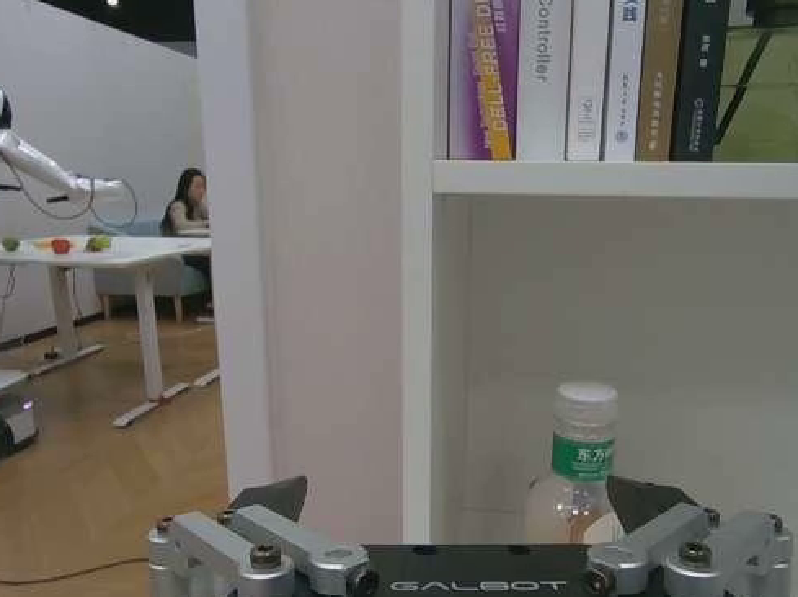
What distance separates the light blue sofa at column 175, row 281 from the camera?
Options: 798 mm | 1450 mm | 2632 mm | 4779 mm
4779 mm
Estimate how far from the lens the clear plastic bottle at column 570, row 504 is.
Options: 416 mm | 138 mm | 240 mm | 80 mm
416 mm
